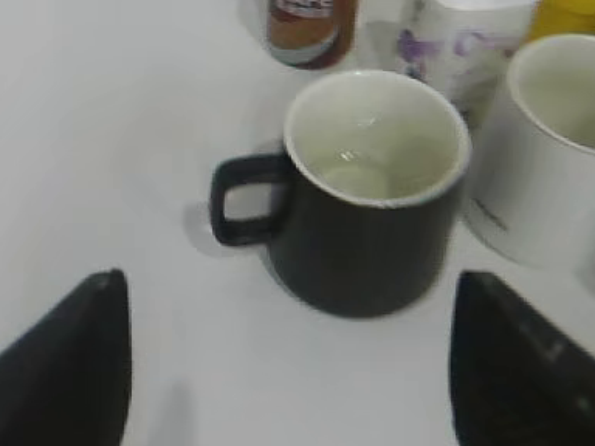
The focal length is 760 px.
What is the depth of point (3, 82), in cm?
47.1
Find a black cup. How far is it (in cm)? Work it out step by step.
Location: (369, 171)
Edge pixels: (284, 283), (425, 85)
Apparent size = √((425 - 284)² + (283 - 85)²) = 243 px
Actual size ≈ 11.4 cm
Distance = focal length · actual size / apparent size = 760 · 11.4 / 243 = 35.7 cm
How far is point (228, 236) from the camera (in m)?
0.36
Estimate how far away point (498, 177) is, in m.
0.37
